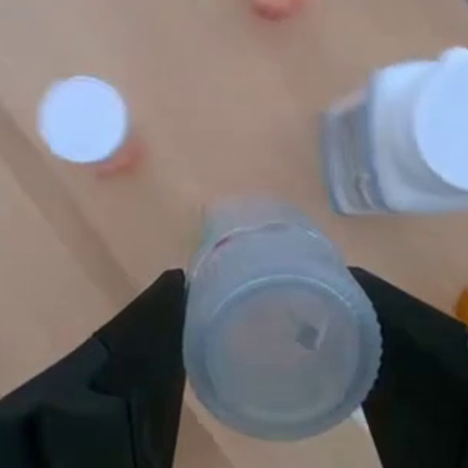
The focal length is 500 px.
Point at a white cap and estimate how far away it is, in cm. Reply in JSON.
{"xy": [84, 120], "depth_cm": 14.8}
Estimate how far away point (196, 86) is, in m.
0.210
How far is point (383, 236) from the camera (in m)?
0.222
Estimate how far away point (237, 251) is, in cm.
8.8
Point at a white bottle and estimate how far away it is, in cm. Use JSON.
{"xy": [433, 138], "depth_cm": 14.0}
